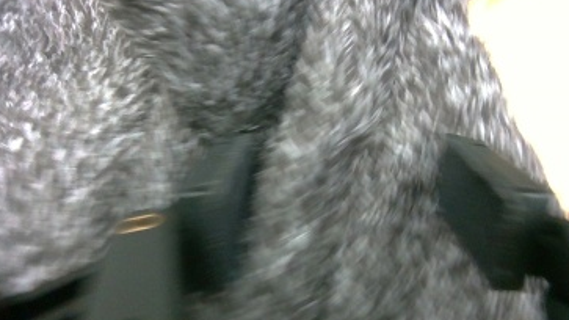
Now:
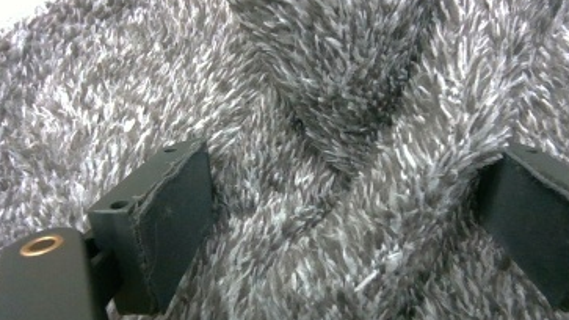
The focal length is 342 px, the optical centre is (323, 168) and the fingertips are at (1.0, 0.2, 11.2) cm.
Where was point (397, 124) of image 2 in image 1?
[285, 119]
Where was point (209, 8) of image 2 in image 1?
[95, 12]
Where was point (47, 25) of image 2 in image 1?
out of view
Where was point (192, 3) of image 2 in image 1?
[74, 7]
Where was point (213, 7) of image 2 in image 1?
[100, 10]
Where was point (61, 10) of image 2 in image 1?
out of view
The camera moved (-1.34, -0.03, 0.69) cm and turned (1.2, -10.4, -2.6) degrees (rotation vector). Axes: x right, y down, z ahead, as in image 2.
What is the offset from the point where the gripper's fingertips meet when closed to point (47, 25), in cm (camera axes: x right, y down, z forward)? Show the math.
Match in image 1: out of view, so can't triangulate
Depth by eye ≈ 10.9 cm
Right of the camera = (x - centre x) · depth / focal length = (47 - 323) · 10.9 / 342 = -8.8 cm
Down from the camera = (y - centre y) · depth / focal length = (25 - 168) · 10.9 / 342 = -4.6 cm
From the fingertips = (right, down, depth) - fingertips = (-8.8, -4.6, 10.9) - (1.0, 0.2, 11.2) = (-9.8, -4.8, -0.3) cm
Would the fingertips close on that exact spot? no
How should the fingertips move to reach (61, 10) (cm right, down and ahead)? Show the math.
Match in image 1: out of view, so can't triangulate
Depth by eye ≈ 11.0 cm
Right of the camera = (x - centre x) · depth / focal length = (61 - 323) · 11.0 / 342 = -8.4 cm
Down from the camera = (y - centre y) · depth / focal length = (10 - 168) · 11.0 / 342 = -5.1 cm
From the fingertips = (right, down, depth) - fingertips = (-8.4, -5.1, 11.0) - (1.0, 0.2, 11.2) = (-9.4, -5.3, -0.2) cm
Would the fingertips close on that exact spot? no
